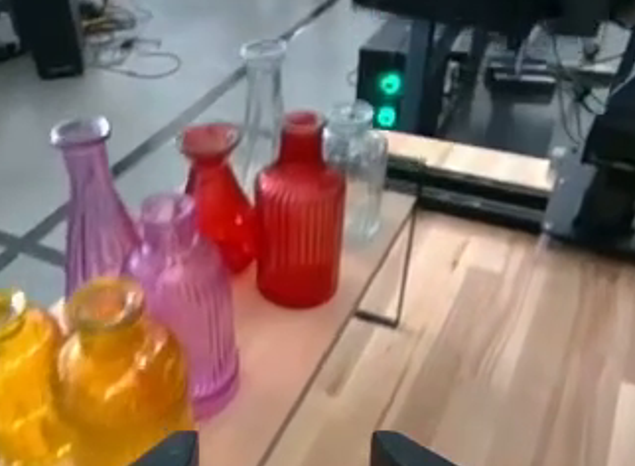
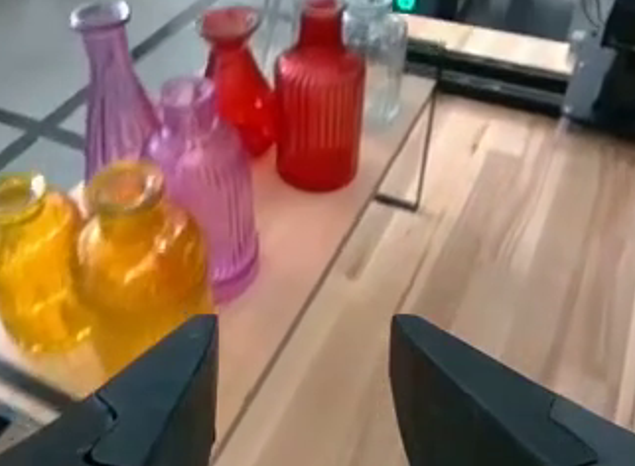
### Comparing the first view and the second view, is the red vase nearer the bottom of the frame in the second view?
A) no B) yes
A)

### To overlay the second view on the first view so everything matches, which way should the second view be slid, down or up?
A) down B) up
A)

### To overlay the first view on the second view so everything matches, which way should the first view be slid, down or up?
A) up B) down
A)

